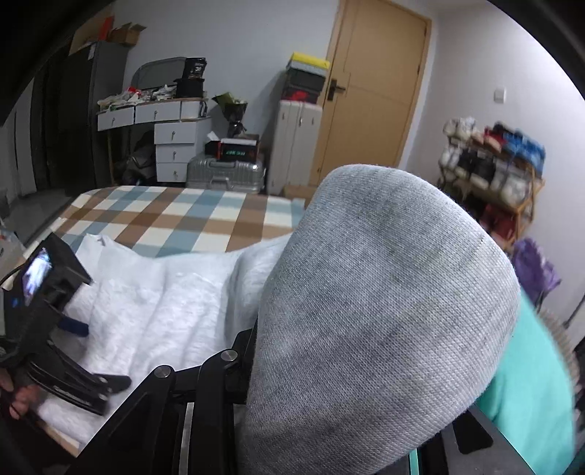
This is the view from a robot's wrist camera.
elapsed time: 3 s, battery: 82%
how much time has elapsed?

3 s have elapsed.

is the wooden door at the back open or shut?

the wooden door is shut.

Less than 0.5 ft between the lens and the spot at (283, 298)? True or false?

true

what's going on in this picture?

a gripper is holding up a bunched grey cloth over a bed with a checkered cover and white fabric, in a room with a desk, cases and a shoe rack.

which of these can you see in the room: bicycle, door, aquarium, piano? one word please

door

